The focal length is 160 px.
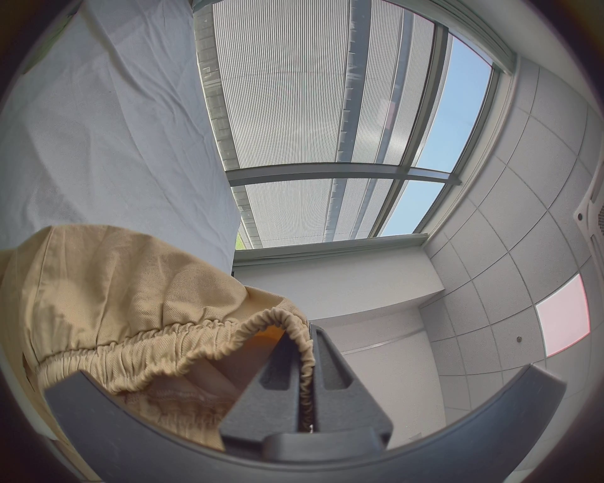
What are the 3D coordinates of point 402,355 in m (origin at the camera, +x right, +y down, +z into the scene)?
(1.515, 1.704, 1.881)

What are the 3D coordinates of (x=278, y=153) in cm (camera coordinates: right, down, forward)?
(-18.9, -71.4, 121.6)

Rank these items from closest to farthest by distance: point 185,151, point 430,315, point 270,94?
point 185,151 < point 270,94 < point 430,315

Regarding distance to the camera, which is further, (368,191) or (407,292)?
(407,292)

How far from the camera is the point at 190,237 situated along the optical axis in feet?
2.082

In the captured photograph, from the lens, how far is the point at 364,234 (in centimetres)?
216.1

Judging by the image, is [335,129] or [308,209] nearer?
[335,129]

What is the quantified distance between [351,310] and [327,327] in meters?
0.514

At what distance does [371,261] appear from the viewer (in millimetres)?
2094

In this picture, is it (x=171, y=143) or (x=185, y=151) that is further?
(x=185, y=151)

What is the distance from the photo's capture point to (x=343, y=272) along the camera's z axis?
78.34 inches

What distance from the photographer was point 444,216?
71.12 inches

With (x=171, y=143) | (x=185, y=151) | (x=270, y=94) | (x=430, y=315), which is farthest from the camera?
(x=430, y=315)

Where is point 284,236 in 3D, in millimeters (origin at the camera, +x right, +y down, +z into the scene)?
(-202, -60, 1885)

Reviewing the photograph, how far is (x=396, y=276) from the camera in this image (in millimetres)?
1986

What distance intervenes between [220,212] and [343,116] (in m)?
1.128

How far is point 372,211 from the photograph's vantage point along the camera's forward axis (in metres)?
1.828

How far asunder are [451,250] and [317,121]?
231.9cm

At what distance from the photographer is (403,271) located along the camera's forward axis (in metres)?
2.031

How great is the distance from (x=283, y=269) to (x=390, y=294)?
1.392 m

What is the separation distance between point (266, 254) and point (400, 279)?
5.860 feet

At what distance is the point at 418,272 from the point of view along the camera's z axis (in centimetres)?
202.9

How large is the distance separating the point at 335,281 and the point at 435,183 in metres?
1.762
